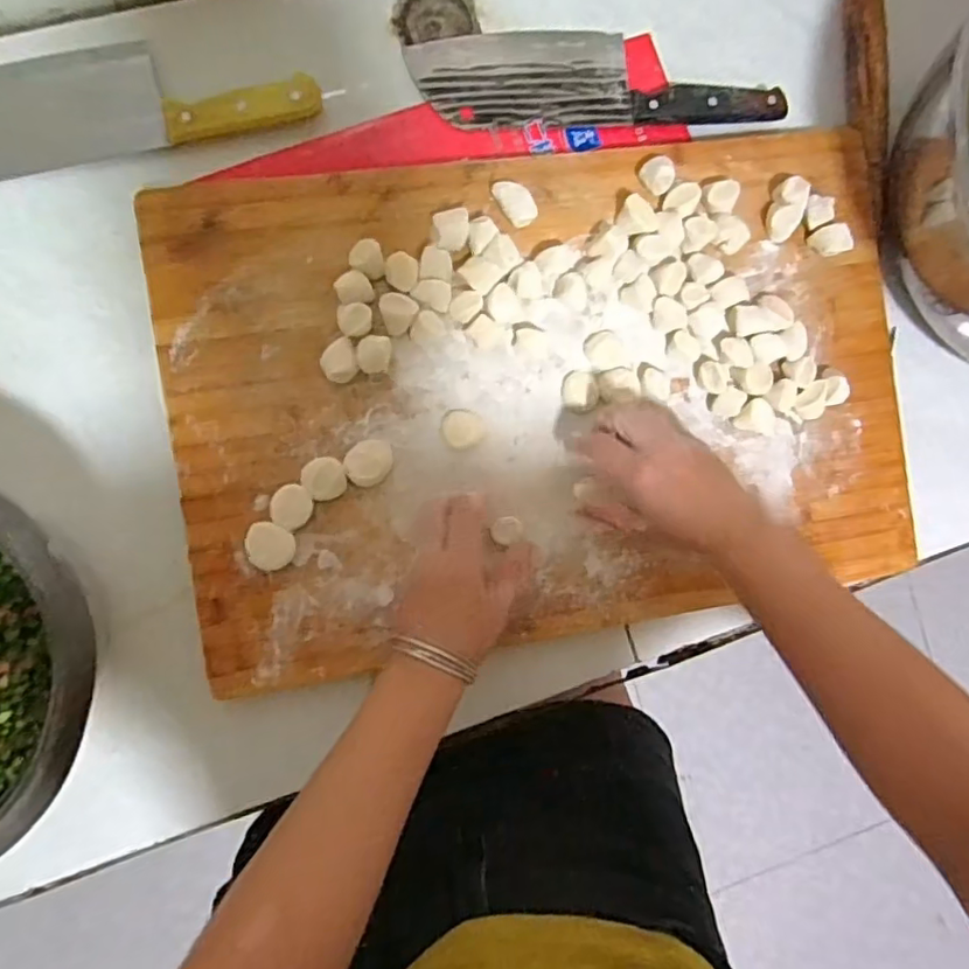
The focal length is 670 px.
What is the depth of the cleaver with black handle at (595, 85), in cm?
53.8
